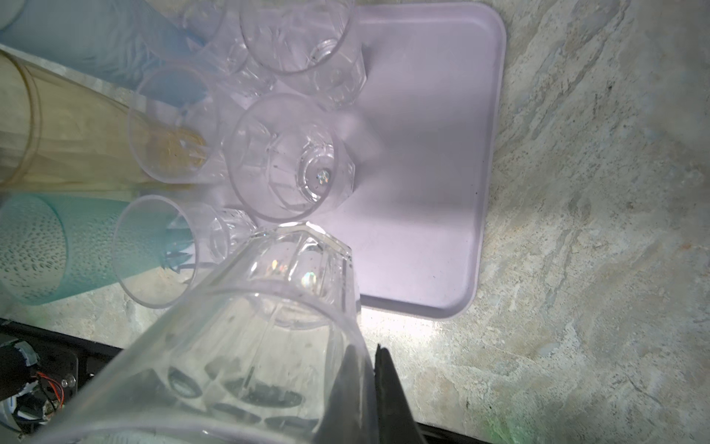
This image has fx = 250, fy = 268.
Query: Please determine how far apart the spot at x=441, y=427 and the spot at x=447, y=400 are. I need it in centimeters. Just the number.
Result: 2.7
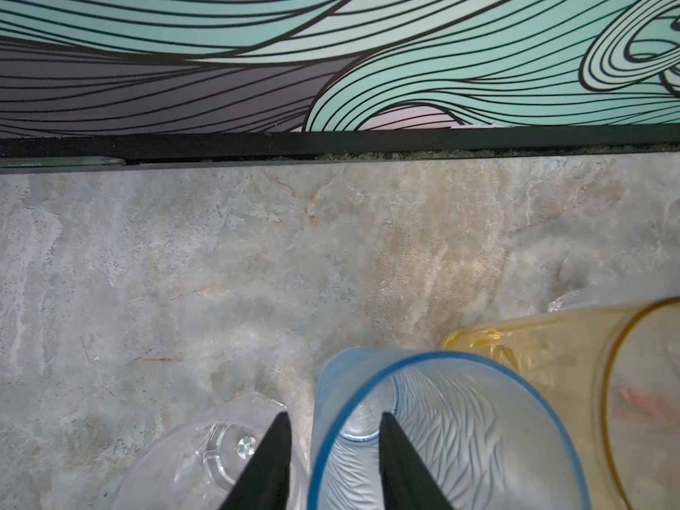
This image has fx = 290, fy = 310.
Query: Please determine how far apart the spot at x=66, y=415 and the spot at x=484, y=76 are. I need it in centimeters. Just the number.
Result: 39.4
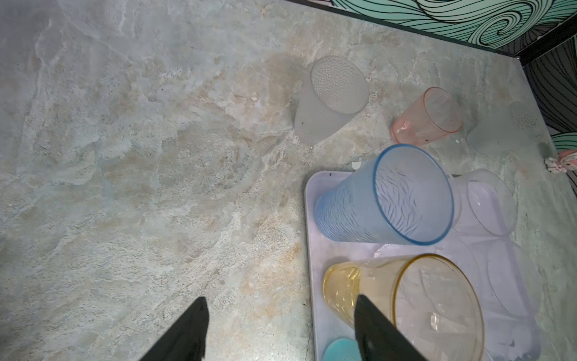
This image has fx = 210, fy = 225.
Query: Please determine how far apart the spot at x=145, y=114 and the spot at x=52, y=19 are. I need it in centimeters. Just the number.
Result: 17.2
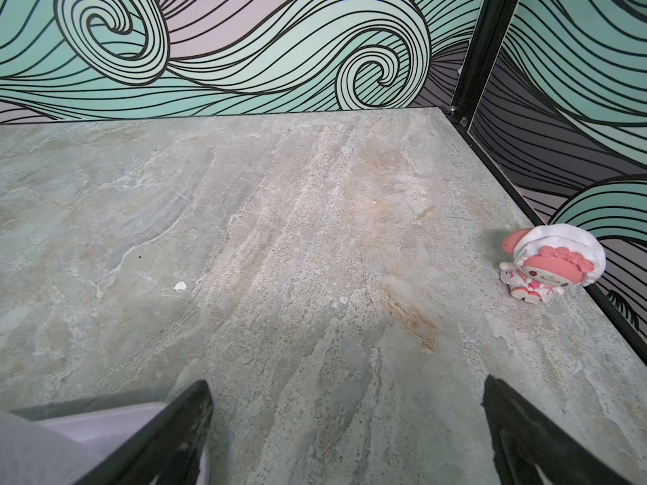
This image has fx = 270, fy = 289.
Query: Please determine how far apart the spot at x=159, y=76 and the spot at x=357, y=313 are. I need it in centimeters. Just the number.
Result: 40.0
